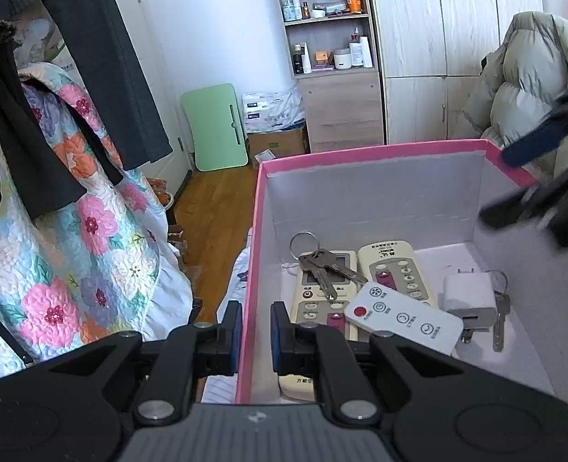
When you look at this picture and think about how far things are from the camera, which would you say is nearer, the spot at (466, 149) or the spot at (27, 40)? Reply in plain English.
That would be the spot at (466, 149).
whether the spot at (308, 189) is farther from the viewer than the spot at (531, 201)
Yep
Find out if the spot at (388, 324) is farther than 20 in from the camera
Nope
